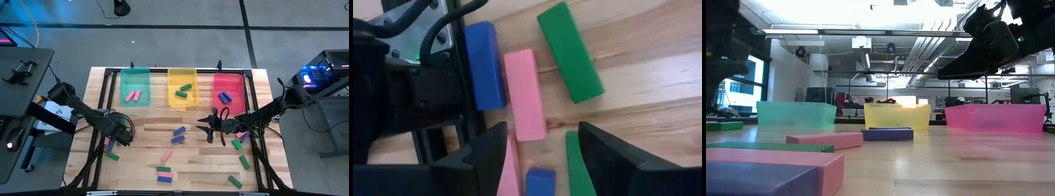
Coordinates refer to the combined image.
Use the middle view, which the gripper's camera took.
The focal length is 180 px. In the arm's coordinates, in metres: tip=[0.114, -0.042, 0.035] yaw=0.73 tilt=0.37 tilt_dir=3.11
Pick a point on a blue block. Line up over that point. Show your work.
Blue block: pixel (484, 65)
Spot straight below the gripper: (556, 114)
Gap right in the picture ~ -0.064 m
Gap up in the picture ~ 0.045 m
Picture right, in the arm's axes = (cos(yaw), sin(yaw)) = (cos(0.73), sin(0.73)) = (0.745, 0.667)
Picture up, in the arm's axes = (-sin(yaw), cos(yaw)) = (-0.667, 0.745)
Move = gap right * picture right + gap up * picture up = -0.064 * (0.745, 0.667) + 0.045 * (-0.667, 0.745) = (-0.078, -0.009) m
Target = tip + move = (0.114, -0.042) + (-0.078, -0.009) = (0.036, -0.051) m
Length of the move = sqrt((-0.078)**2 + (-0.009)**2) = 0.079 m
Lined up before the move (within 0.02 m)? 0.079 >= 0.02, so no
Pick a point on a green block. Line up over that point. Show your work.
Green block: pixel (570, 52)
Spot straight below the gripper: (556, 114)
Gap right in the picture ~ 0.012 m
Gap up in the picture ~ 0.055 m
Picture right, in the arm's axes = (cos(yaw), sin(yaw)) = (cos(0.73), sin(0.73)) = (0.745, 0.667)
Picture up, in the arm's axes = (-sin(yaw), cos(yaw)) = (-0.667, 0.745)
Move = gap right * picture right + gap up * picture up = 0.012 * (0.745, 0.667) + 0.055 * (-0.667, 0.745) = (-0.028, 0.049) m
Target = tip + move = (0.114, -0.042) + (-0.028, 0.049) = (0.086, 0.007) m
Length of the move = sqrt((-0.028)**2 + 0.049**2) = 0.056 m
Lined up before the move (within 0.02 m)? 0.056 >= 0.02, so no
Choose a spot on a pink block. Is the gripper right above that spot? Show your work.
Pink block: pixel (524, 92)
Spot straight below the gripper: (556, 114)
Gap right in the picture ~ -0.027 m
Gap up in the picture ~ 0.020 m
Picture right, in the arm's axes = (cos(yaw), sin(yaw)) = (cos(0.73), sin(0.73)) = (0.745, 0.667)
Picture up, in the arm's axes = (-sin(yaw), cos(yaw)) = (-0.667, 0.745)
Move = gap right * picture right + gap up * picture up = -0.027 * (0.745, 0.667) + 0.020 * (-0.667, 0.745) = (-0.033, -0.003) m
Target = tip + move = (0.114, -0.042) + (-0.033, -0.003) = (0.081, -0.045) m
Length of the move = sqrt((-0.033)**2 + (-0.003)**2) = 0.033 m
Lined up (within 0.02 m)? 0.033 >= 0.02, so no
